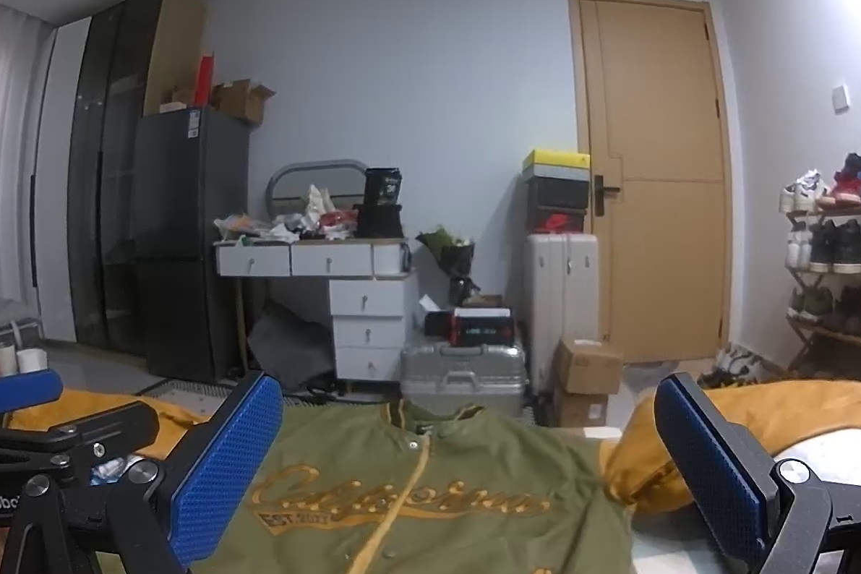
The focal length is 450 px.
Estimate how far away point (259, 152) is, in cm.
234.8
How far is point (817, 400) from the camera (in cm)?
35.6
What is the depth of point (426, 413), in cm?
66.8
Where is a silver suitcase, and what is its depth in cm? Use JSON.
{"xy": [442, 378], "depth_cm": 155.5}
